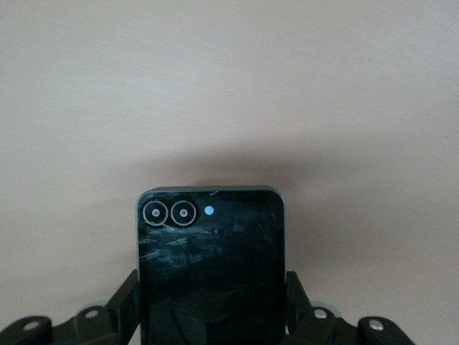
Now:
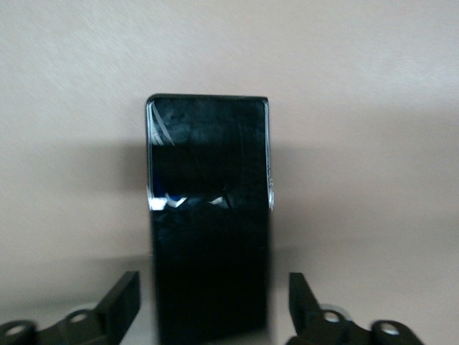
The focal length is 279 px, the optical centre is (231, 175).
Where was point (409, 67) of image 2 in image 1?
out of view
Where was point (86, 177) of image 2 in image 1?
hidden
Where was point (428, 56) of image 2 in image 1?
out of view
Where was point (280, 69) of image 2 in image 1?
[396, 83]
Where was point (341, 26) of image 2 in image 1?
[446, 30]
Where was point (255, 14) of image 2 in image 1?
[368, 46]
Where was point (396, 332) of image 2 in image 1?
on the gripper
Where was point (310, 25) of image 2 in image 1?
[417, 39]
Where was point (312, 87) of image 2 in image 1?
[427, 90]
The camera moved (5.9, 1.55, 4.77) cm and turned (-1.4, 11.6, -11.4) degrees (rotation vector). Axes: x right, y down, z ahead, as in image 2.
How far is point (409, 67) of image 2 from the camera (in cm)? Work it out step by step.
Match in image 1: out of view, so can't triangulate
Depth ≈ 19.5 cm
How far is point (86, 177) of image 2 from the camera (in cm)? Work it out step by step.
Match in image 1: hidden, so can't triangulate
Depth ≈ 16.2 cm
